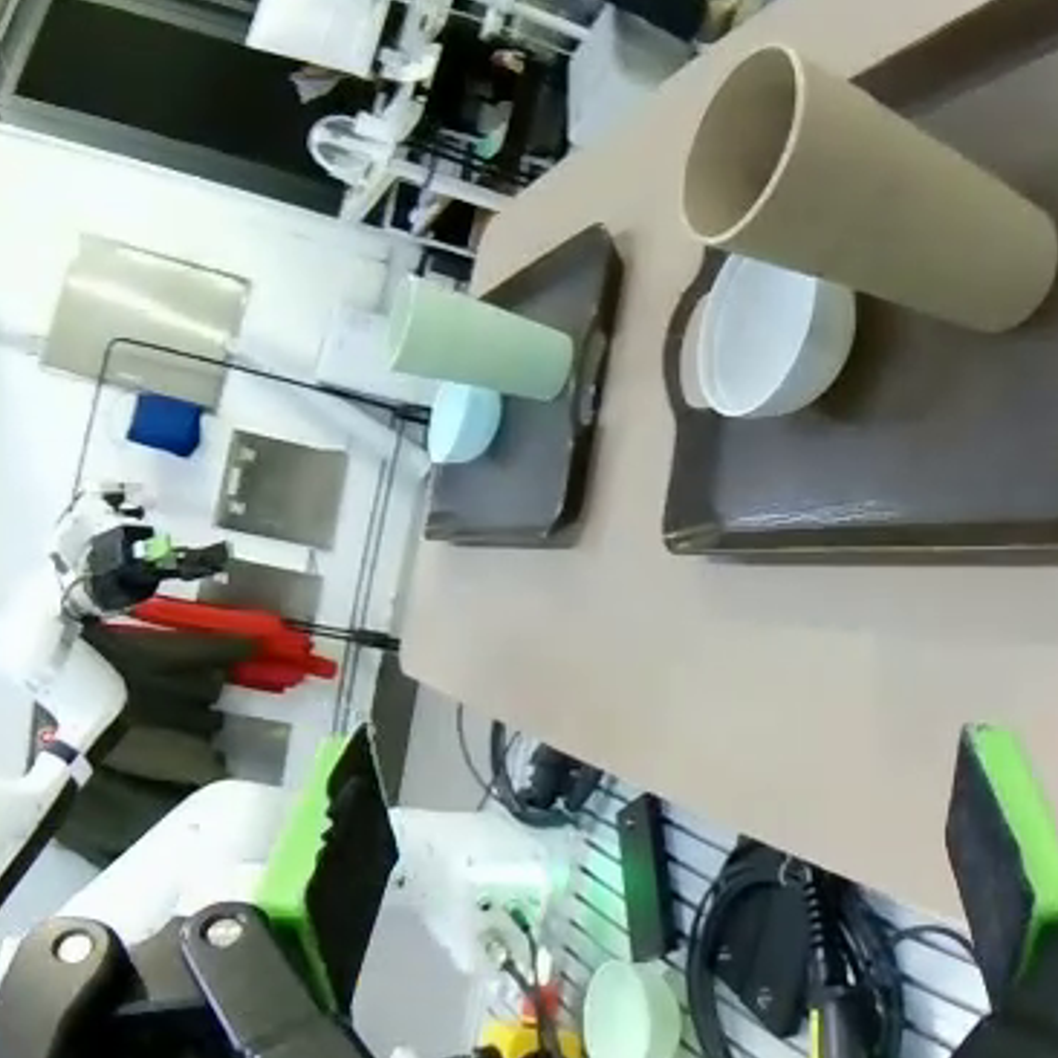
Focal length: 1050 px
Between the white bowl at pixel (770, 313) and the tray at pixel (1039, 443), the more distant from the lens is the white bowl.
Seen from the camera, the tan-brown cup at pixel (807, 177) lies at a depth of 37.2 cm.
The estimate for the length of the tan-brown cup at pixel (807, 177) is 17.3 cm.
